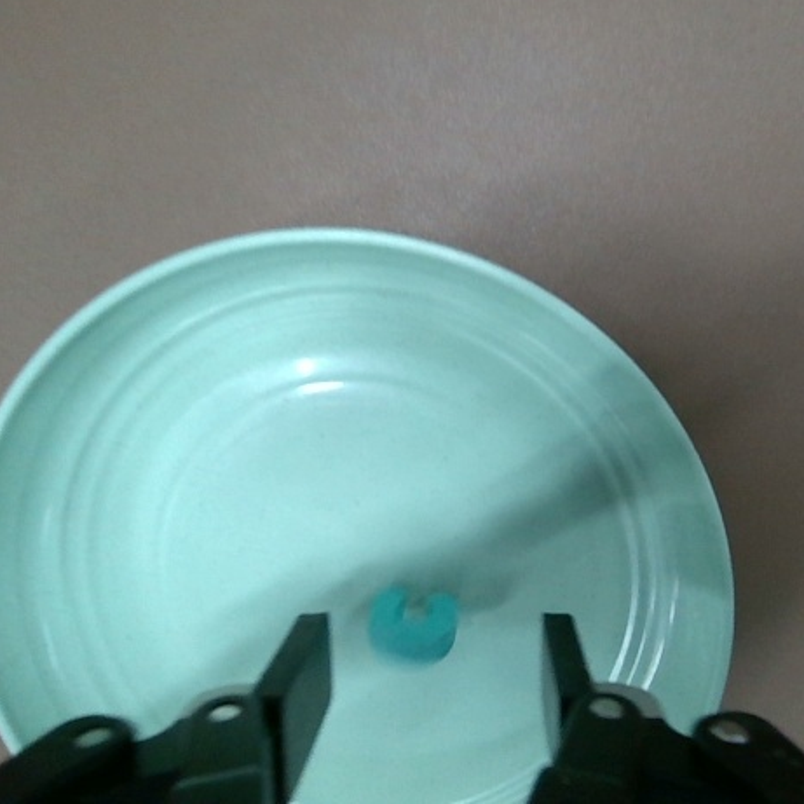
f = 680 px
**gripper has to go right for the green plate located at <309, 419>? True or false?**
false

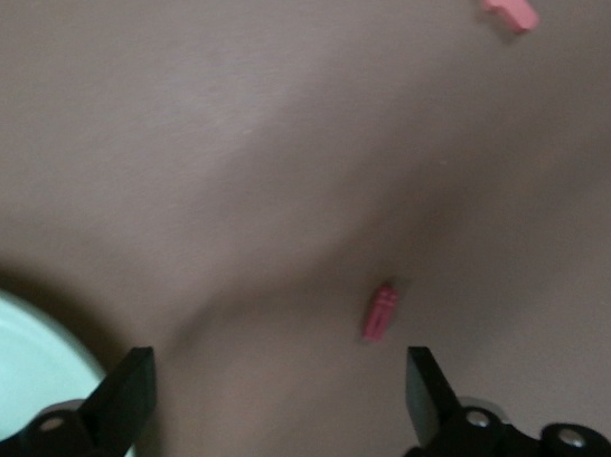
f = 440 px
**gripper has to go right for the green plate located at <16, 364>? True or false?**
false

